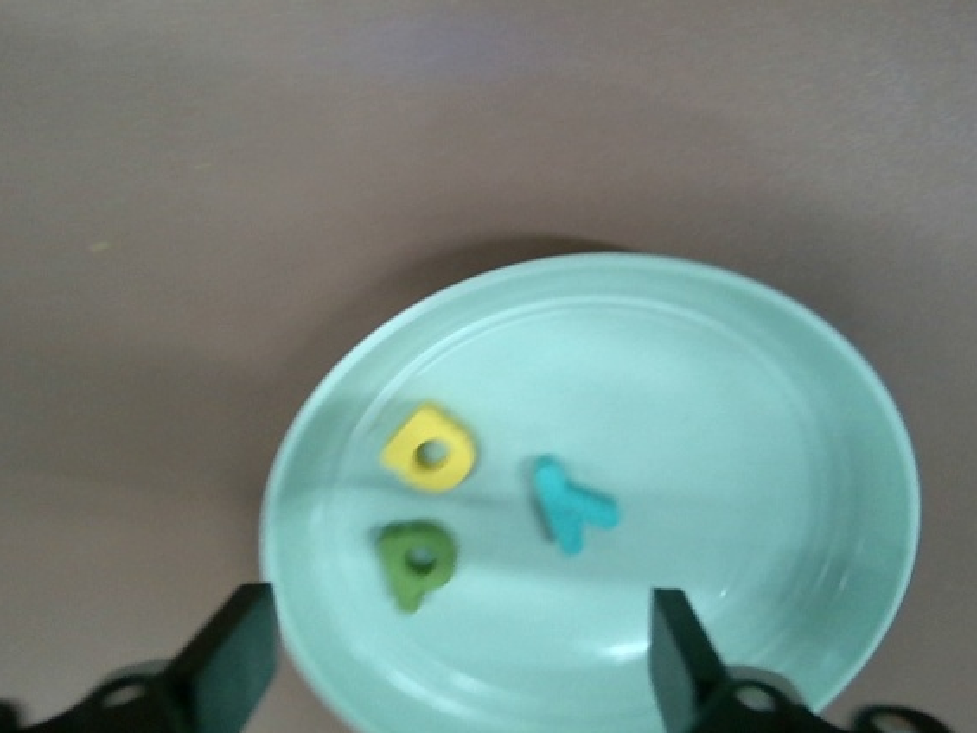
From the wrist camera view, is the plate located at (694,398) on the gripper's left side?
no
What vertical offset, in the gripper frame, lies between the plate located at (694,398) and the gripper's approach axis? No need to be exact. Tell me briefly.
You need 0.04 meters up.
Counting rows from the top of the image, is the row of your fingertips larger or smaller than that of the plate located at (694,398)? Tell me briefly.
The row number is larger for the fingertips.
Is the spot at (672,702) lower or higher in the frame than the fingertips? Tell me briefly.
In the frame, the spot at (672,702) appears lower than the fingertips.
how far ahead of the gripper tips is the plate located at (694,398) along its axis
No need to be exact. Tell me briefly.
0.05 meters along the approach axis.
